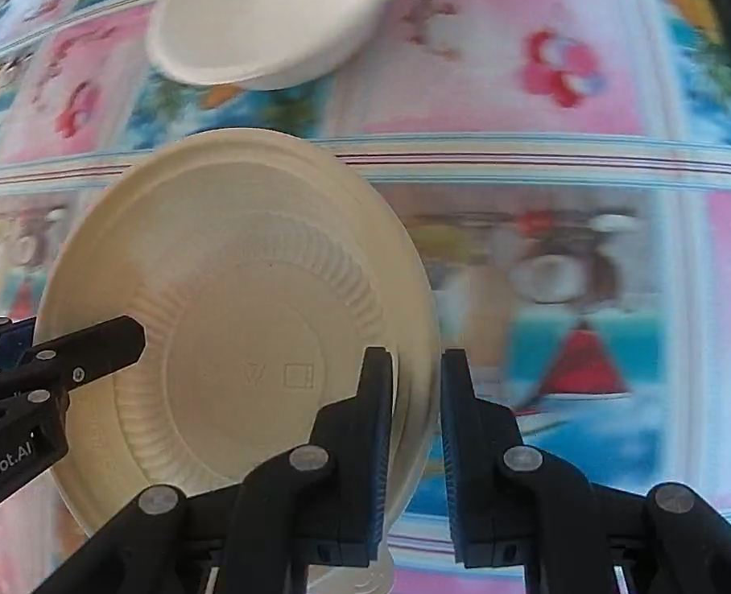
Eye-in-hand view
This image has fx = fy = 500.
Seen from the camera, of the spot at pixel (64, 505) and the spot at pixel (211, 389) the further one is the spot at pixel (64, 505).
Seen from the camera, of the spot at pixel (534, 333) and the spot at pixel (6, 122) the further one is the spot at pixel (6, 122).
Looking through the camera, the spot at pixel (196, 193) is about 6.6 inches away.
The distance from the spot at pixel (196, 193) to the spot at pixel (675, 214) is 7.1 inches.
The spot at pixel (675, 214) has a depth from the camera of 6.4 inches.
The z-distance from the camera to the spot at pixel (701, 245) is 6.2 inches.
